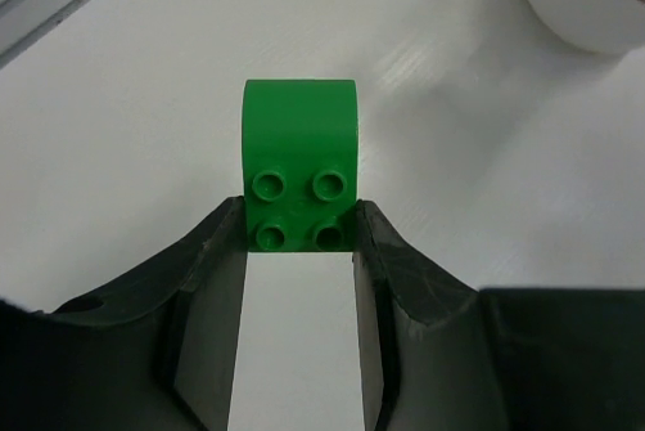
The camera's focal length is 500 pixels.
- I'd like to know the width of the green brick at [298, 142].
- 3.0cm
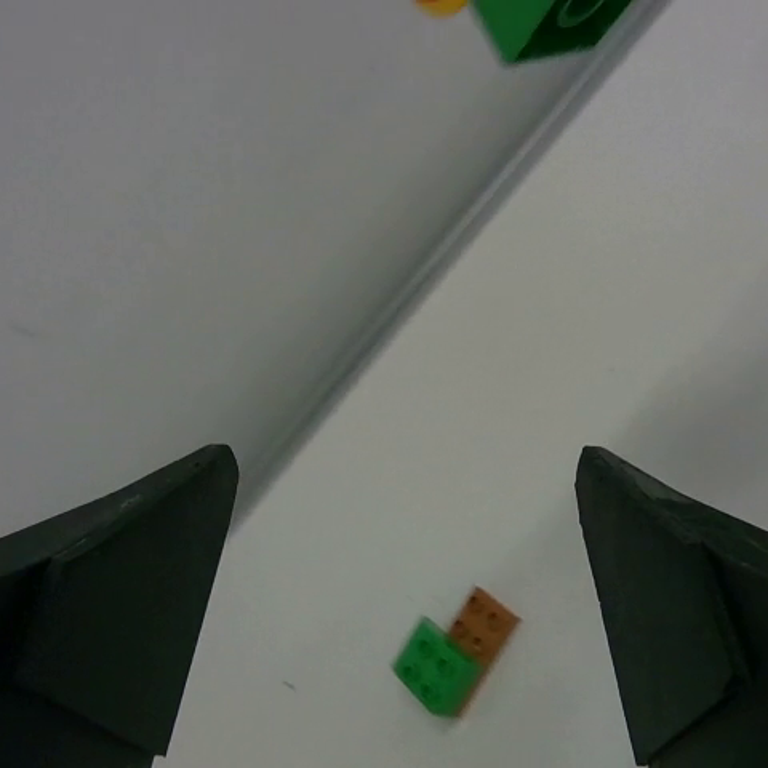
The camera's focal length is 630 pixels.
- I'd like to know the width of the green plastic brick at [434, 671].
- 4.2cm
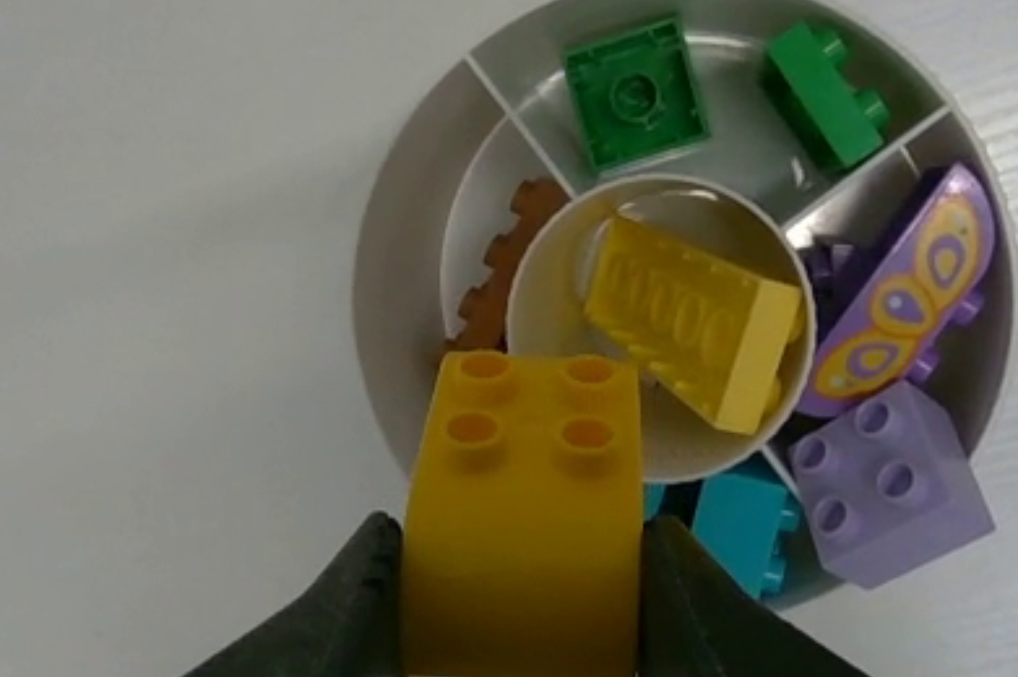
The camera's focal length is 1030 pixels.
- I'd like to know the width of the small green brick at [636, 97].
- 3.0cm
